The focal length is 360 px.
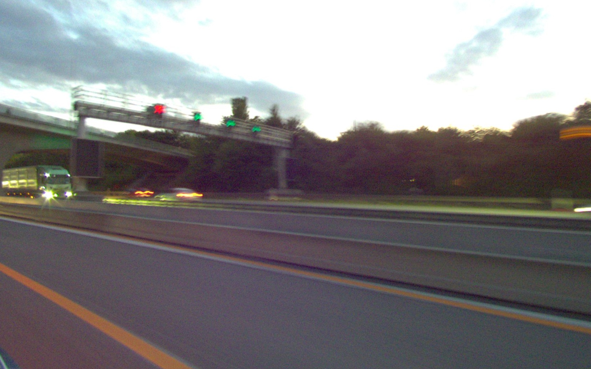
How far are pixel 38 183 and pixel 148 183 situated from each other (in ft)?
88.4

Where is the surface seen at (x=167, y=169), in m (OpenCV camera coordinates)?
(-24.61, -2.76, 67.57)

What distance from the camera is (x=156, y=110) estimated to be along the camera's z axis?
2682 centimetres

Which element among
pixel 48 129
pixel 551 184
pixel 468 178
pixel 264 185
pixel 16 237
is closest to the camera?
pixel 16 237

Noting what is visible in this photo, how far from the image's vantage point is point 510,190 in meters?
27.0

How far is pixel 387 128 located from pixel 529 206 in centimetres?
1447

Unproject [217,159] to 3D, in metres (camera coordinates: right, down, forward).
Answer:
(-10.50, -3.29, 47.52)

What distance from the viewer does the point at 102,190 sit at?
230 feet

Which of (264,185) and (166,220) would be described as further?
(264,185)

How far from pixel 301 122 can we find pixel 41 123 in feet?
98.1

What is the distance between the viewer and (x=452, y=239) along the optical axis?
561 centimetres

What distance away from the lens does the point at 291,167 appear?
39906 millimetres

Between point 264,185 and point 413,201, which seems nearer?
point 413,201

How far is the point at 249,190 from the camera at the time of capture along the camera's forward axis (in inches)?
1812

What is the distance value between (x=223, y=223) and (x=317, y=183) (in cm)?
3129

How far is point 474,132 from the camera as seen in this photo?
33.1 meters

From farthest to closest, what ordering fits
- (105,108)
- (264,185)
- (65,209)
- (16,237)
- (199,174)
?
(199,174) > (264,185) > (105,108) > (65,209) > (16,237)

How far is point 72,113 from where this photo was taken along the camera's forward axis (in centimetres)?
2294

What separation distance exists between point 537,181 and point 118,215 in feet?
91.2

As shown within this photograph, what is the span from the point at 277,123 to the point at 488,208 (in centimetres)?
2892

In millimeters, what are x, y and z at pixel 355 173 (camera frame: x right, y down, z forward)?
(6154, -1138, 37152)

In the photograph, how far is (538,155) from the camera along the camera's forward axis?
27142 mm

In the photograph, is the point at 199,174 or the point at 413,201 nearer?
the point at 413,201
